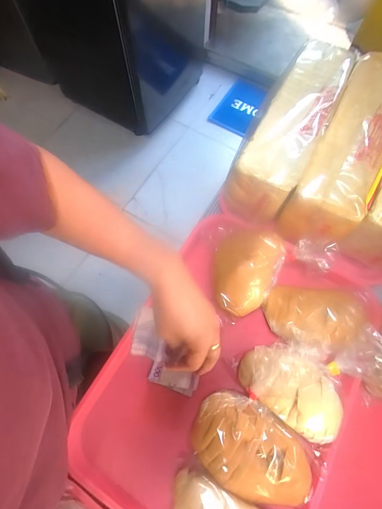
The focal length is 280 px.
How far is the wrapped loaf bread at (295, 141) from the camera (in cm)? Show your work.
Edge pixels: (330, 44), (242, 217)
Real size: about 31.7 cm
Apparent size = sqrt((330 - 242)^2 + (217 - 44)^2) = 194 px
Depth = focal length * real size / apparent size = 280 * 31.7 / 194 = 45.8 cm
